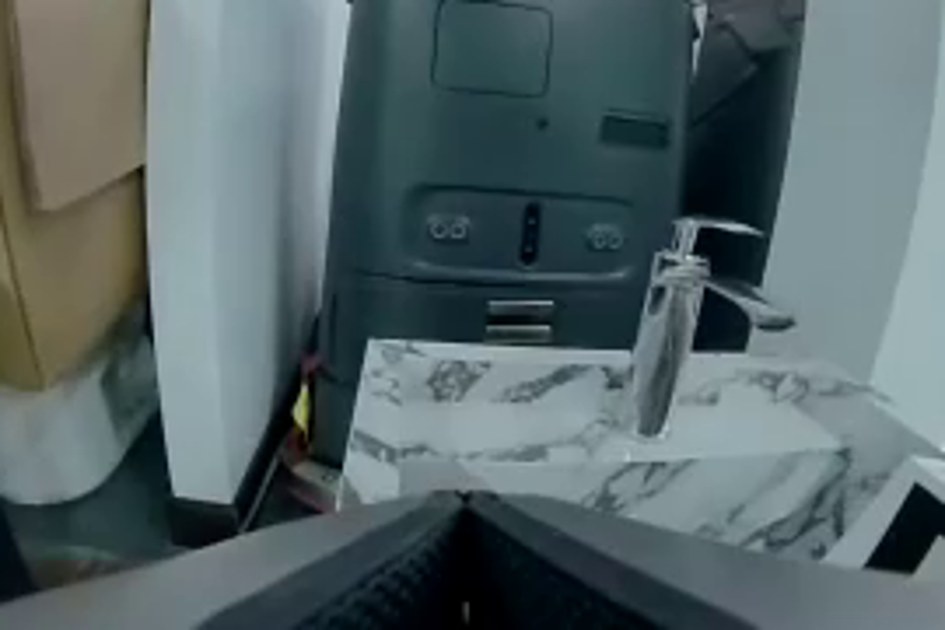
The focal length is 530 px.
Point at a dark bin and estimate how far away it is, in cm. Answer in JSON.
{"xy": [512, 113], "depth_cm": 71.0}
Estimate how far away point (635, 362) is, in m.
0.39
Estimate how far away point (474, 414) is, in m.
0.41
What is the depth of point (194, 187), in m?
0.61
